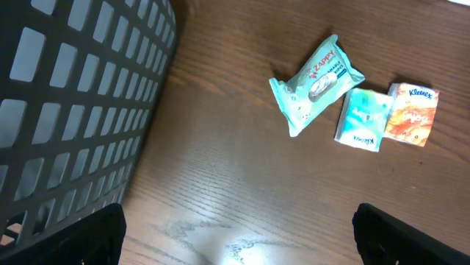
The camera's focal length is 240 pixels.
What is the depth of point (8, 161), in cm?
12.4
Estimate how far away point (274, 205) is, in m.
0.34
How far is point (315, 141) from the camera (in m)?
0.34
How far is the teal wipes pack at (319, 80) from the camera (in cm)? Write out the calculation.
True size ≈ 10.3 cm
Endpoints: (280, 109), (348, 60)
Size in the image = √((348 − 280)² + (109 − 60)²) = 84 px
Depth = focal length × true size ÷ size in the image = 240 × 10.3 ÷ 84 = 29.4 cm
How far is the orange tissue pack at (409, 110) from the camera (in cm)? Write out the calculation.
True size ≈ 7.1 cm
Endpoints: (402, 141), (416, 85)
Size in the image = √((416 − 402)² + (141 − 85)²) = 58 px
Depth = focal length × true size ÷ size in the image = 240 × 7.1 ÷ 58 = 29.4 cm
